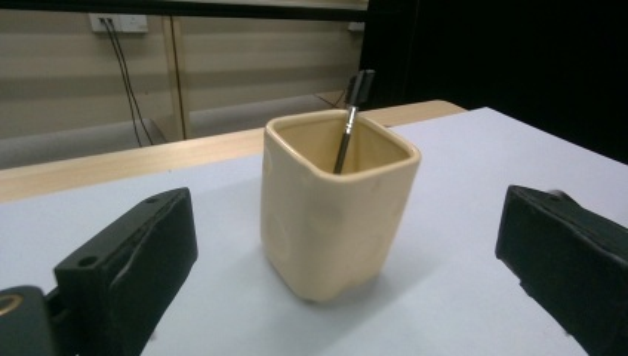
Input: Would the surface at column 105, row 241 be farther from the viewpoint than the surface at column 427, row 159?
1: No 2: Yes
Output: 1: No
Input: Which is further into the scene, the surface at column 254, row 109 or the surface at column 301, row 245?
1: the surface at column 301, row 245 2: the surface at column 254, row 109
Output: 2: the surface at column 254, row 109
Input: Report the depth value at the surface at column 530, row 85.
1: 1.39 m 2: 1.97 m 3: 0.98 m
Output: 3: 0.98 m
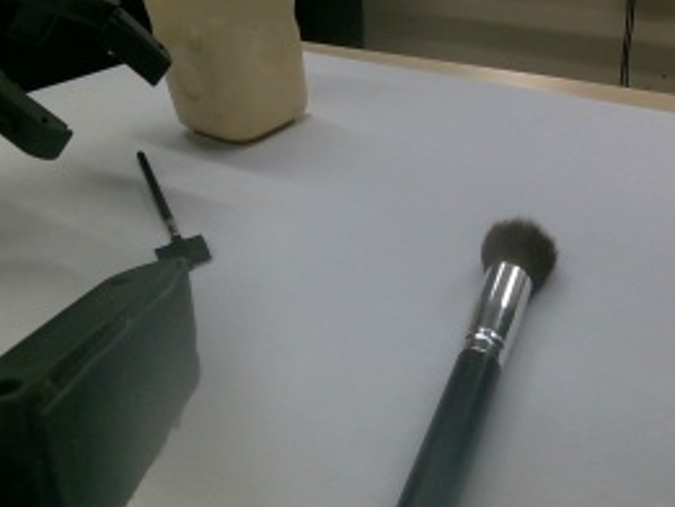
Input: Would the surface at column 655, row 262 be farther from the viewpoint than the surface at column 303, row 495?
1: No 2: Yes
Output: 2: Yes
Input: Which is further into the scene, the surface at column 632, row 332 or the surface at column 27, row 34?
1: the surface at column 27, row 34 2: the surface at column 632, row 332
Output: 1: the surface at column 27, row 34
Input: Report the depth value at the surface at column 311, row 179.
1: 0.20 m 2: 0.36 m
Output: 2: 0.36 m
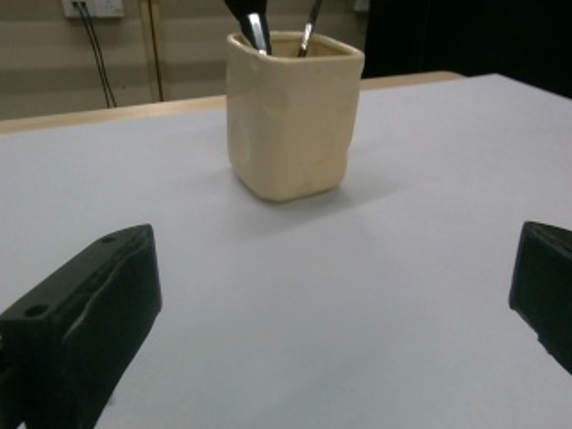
Input: Would the surface at column 488, row 29 be farther from the viewpoint than the surface at column 243, row 201?
1: No 2: Yes
Output: 2: Yes
Input: Which is further into the scene, the surface at column 406, row 36 or the surface at column 290, row 40?
1: the surface at column 290, row 40 2: the surface at column 406, row 36
Output: 2: the surface at column 406, row 36
Input: Report the depth value at the surface at column 485, row 201.
1: 0.21 m 2: 0.33 m
Output: 2: 0.33 m
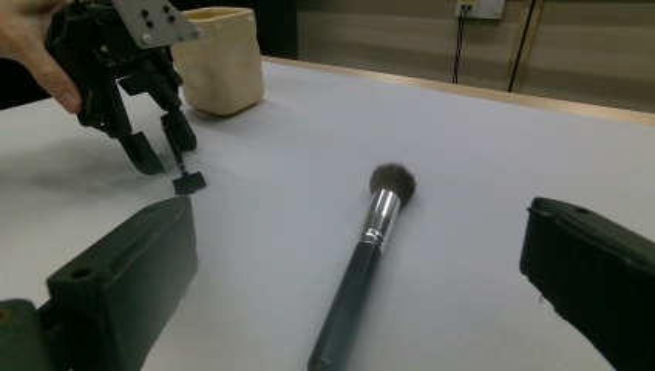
Input: Would the surface at column 329, row 274 be farther from the viewpoint than the surface at column 436, row 223?
1: No 2: Yes
Output: 1: No
Input: Which is further into the scene, the surface at column 549, row 16 or the surface at column 116, row 39?
1: the surface at column 549, row 16 2: the surface at column 116, row 39
Output: 1: the surface at column 549, row 16
Input: Report the depth value at the surface at column 317, row 194.
1: 0.15 m 2: 0.49 m 3: 0.08 m 4: 0.27 m
Output: 4: 0.27 m
